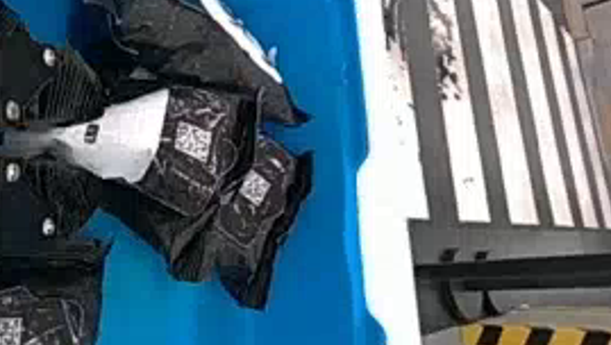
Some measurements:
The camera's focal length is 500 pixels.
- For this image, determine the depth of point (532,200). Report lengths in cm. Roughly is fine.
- ~339 cm
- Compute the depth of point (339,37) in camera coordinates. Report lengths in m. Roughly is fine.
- ~0.28 m
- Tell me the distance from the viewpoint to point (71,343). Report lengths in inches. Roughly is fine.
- ~7 in
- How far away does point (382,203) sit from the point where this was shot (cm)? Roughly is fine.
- ~42 cm
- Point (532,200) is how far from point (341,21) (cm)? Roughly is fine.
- ~344 cm
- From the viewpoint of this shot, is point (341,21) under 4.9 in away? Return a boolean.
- false
